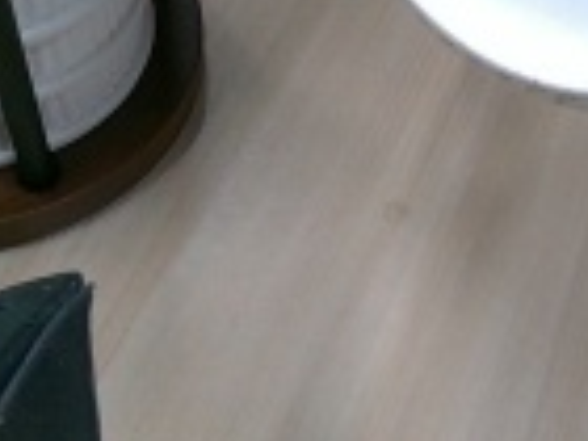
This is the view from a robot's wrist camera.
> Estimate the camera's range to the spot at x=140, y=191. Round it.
Approx. 20 cm
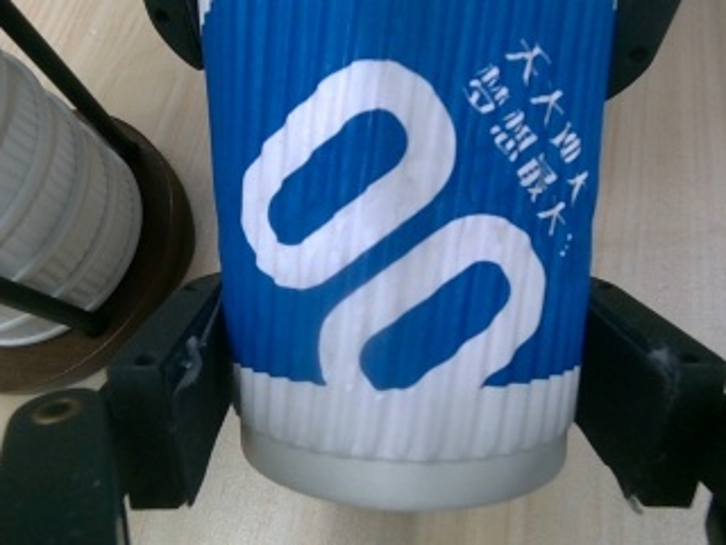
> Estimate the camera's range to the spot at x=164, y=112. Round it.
Approx. 20 cm
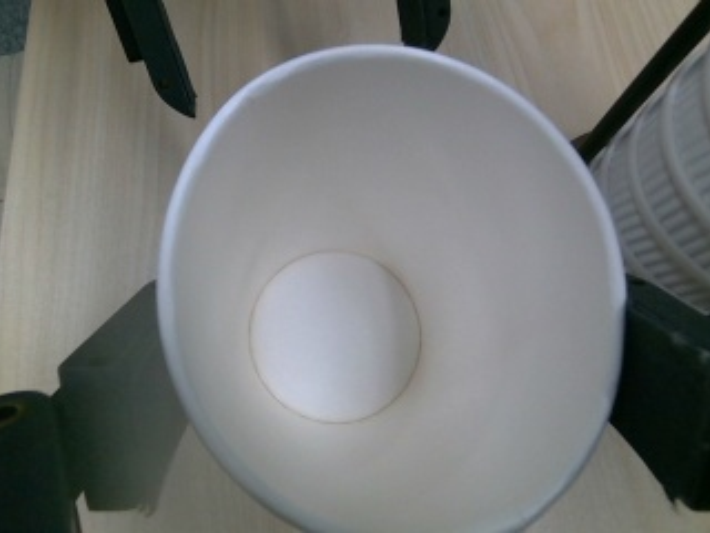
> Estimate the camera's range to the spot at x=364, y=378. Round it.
Approx. 14 cm
